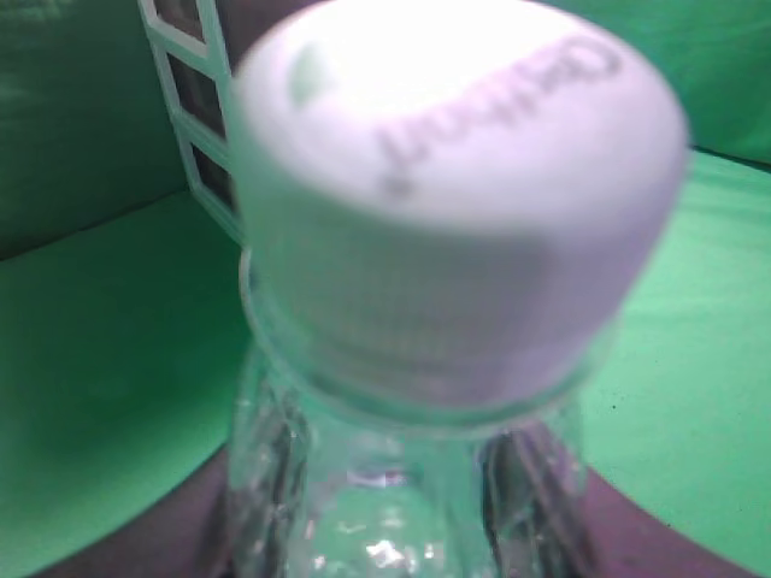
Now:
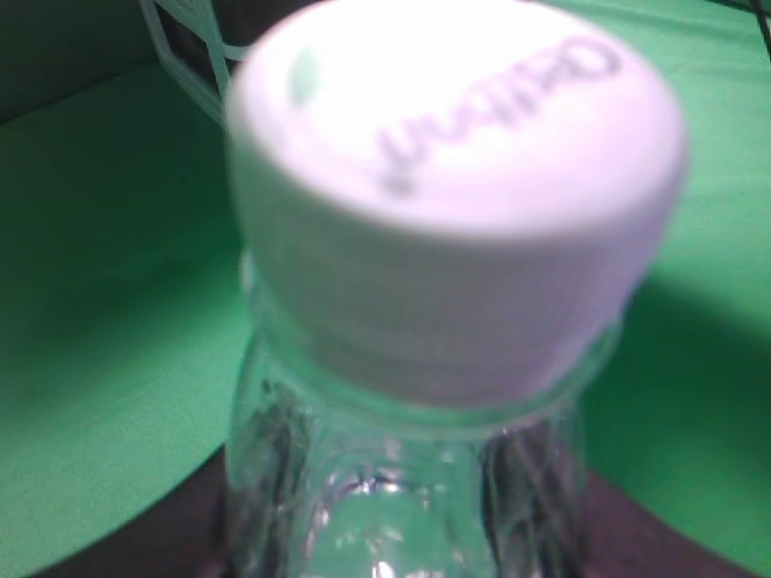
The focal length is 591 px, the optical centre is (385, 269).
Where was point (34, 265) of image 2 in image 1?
[69, 372]
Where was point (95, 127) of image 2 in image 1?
[130, 247]
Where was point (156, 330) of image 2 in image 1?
[177, 433]
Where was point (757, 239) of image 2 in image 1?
[721, 354]
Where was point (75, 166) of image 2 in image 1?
[110, 282]
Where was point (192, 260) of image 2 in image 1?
[212, 368]
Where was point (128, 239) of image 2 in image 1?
[155, 348]
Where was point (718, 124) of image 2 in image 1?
[683, 251]
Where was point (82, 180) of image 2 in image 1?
[116, 294]
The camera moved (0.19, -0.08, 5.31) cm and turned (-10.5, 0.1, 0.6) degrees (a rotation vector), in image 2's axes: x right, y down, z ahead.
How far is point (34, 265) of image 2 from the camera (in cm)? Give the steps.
Same point in image 1: (69, 372)
Lens distortion: small
With the camera's turn undone = (69, 372) rotated by (10.5, -0.1, -0.6) degrees = (73, 266)
Disparity in x = 73 - 34 = 39 px
Pixels from centre = 73 - 385 = -312 px
Depth = (focal length * move right - pixels from centre * move ahead) / disparity = (591 * 0.19 - (-312) * 5.31) / 39 = (112.29 - (-1656.72)) / 39 = 1769.01 / 39 = 45.4 cm
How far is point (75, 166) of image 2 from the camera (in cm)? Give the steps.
Same point in image 1: (110, 282)
Lens distortion: small
With the camera's turn undone = (110, 282) rotated by (10.5, -0.1, -0.6) degrees = (105, 176)
Disparity in x = 105 - 75 = 30 px
Pixels from centre = 105 - 385 = -280 px
Depth = (focal length * move right - pixels from centre * move ahead) / disparity = (591 * 0.19 - (-280) * 5.31) / 30 = (112.29 - (-1486.8)) / 30 = 1599.09 / 30 = 53.3 cm
